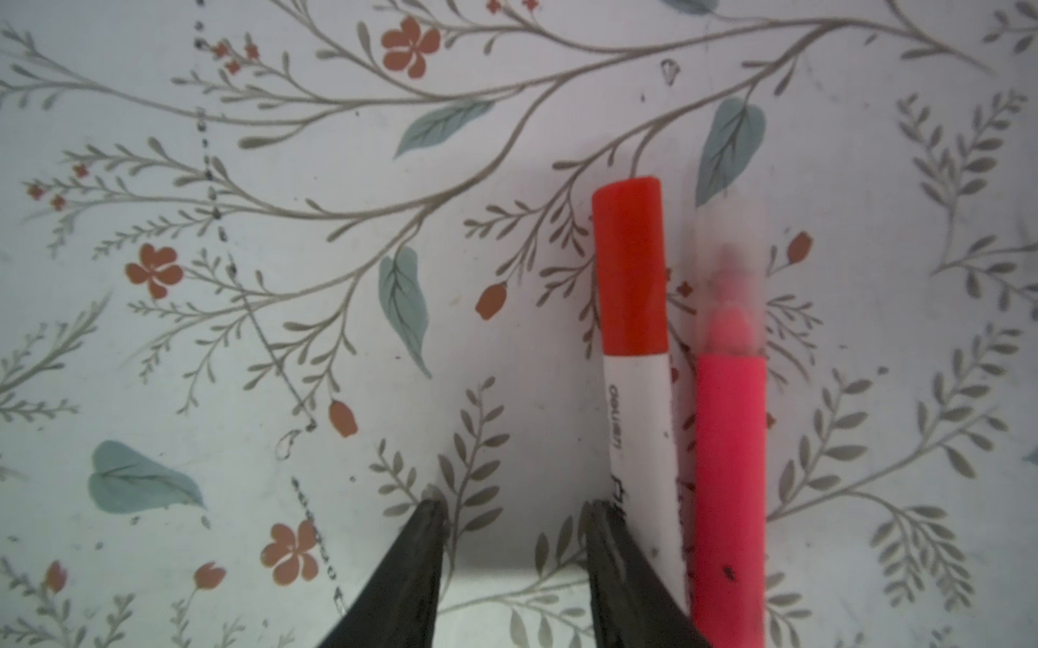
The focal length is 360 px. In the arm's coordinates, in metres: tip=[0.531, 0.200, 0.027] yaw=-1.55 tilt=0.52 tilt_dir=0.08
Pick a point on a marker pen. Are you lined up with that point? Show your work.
Marker pen: at (646, 363)
Spot straight below the gripper: (512, 514)
Error right in the picture ~ 0.032 m
Error up in the picture ~ 0.040 m
Picture right, in the arm's axes = (cos(yaw), sin(yaw)) = (cos(-1.55), sin(-1.55)) = (0.021, -1.000)
Picture up, in the arm's axes = (-sin(yaw), cos(yaw)) = (1.000, 0.021)
Move = error right * picture right + error up * picture up = 0.032 * (0.021, -1.000) + 0.040 * (1.000, 0.021) = (0.041, -0.031) m
Goal = tip + move = (0.531, 0.200) + (0.041, -0.031) = (0.572, 0.169) m
Distance to move = sqrt(0.041**2 + (-0.031)**2) = 0.051 m
Lined up (within 0.02 m)? 0.051 >= 0.02, so no
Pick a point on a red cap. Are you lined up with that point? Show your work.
Red cap: at (629, 300)
Spot straight below the gripper: (512, 514)
Error right in the picture ~ 0.027 m
Error up in the picture ~ 0.053 m
Picture right, in the arm's axes = (cos(yaw), sin(yaw)) = (cos(-1.55), sin(-1.55)) = (0.021, -1.000)
Picture up, in the arm's axes = (-sin(yaw), cos(yaw)) = (1.000, 0.021)
Move = error right * picture right + error up * picture up = 0.027 * (0.021, -1.000) + 0.053 * (1.000, 0.021) = (0.054, -0.026) m
Goal = tip + move = (0.531, 0.200) + (0.054, -0.026) = (0.585, 0.174) m
Distance to move = sqrt(0.054**2 + (-0.026)**2) = 0.060 m
Lined up (within 0.02 m)? 0.060 >= 0.02, so no
